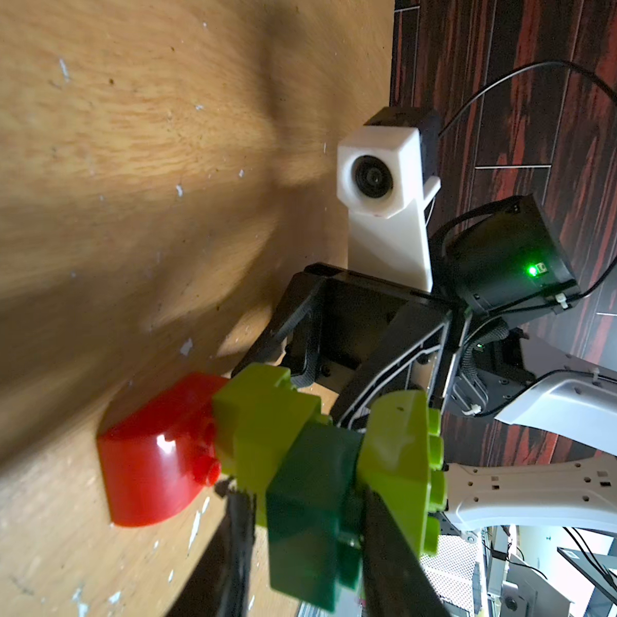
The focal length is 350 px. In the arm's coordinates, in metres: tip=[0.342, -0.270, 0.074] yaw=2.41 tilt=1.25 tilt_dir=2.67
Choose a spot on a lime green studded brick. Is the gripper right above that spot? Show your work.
Lime green studded brick: at (399, 464)
Where the gripper would land: (300, 508)
Offset right in the image: about 0.021 m
Offset up in the image: about 0.005 m
Image right, in the arm's axes = (cos(yaw), sin(yaw)) = (cos(2.41), sin(2.41)) = (-0.744, 0.668)
Image up, in the arm's axes = (-sin(yaw), cos(yaw)) = (-0.668, -0.744)
Move = offset right * image right + offset up * image up = 0.021 * (-0.744, 0.668) + 0.005 * (-0.668, -0.744) = (-0.019, 0.010) m
Goal = tip + move = (0.342, -0.270) + (-0.019, 0.010) = (0.323, -0.260) m
Length of the move = sqrt((-0.019)^2 + 0.010^2) = 0.021 m
Lined up (within 0.02 m)? 0.021 >= 0.02, so no
